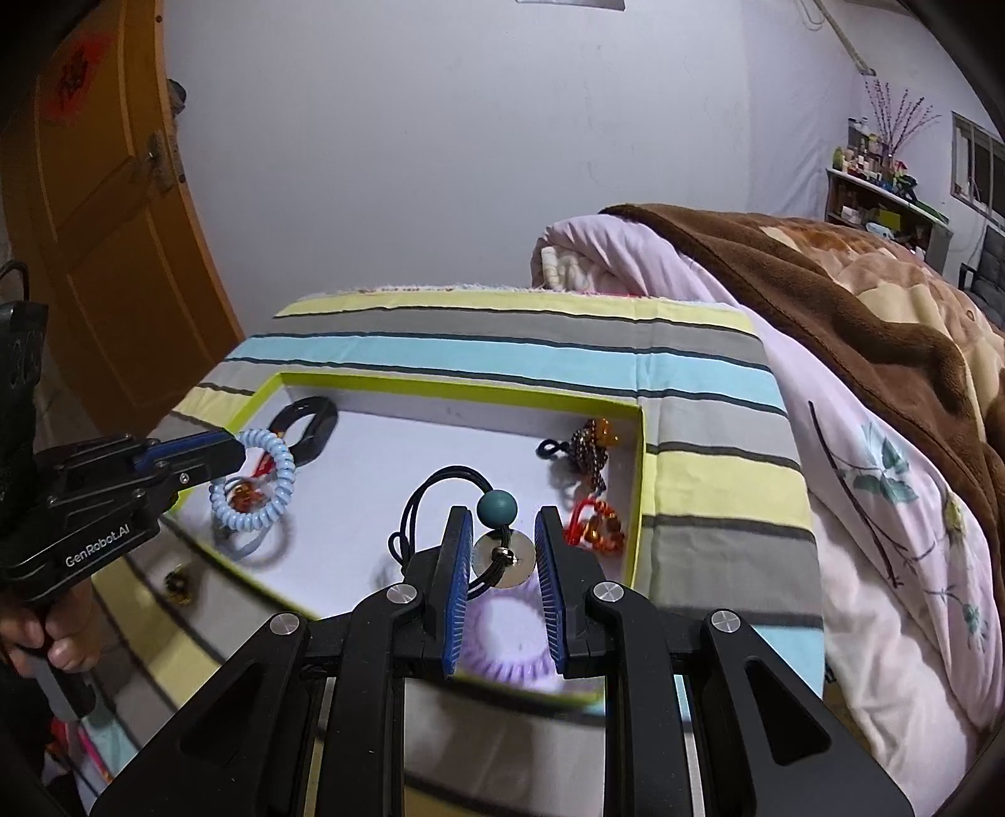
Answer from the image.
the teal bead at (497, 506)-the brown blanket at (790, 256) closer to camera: the teal bead
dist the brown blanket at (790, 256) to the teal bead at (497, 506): 64 cm
